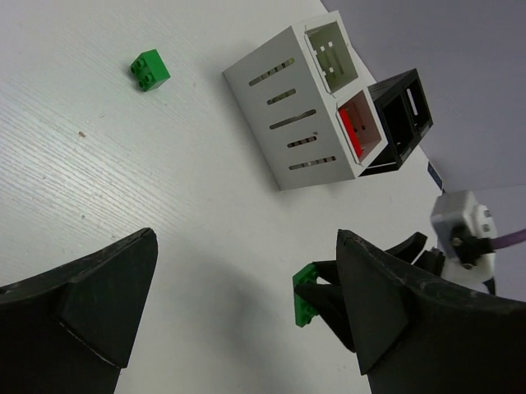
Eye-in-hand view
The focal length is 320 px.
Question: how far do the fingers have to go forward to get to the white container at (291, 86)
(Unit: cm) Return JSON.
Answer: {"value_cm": 26.2}

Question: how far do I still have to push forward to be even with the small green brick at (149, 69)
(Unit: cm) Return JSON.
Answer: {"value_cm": 23.4}

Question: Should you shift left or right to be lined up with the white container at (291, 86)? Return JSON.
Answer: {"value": "right"}

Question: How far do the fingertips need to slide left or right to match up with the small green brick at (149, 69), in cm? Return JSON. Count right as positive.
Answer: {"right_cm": -10.8}

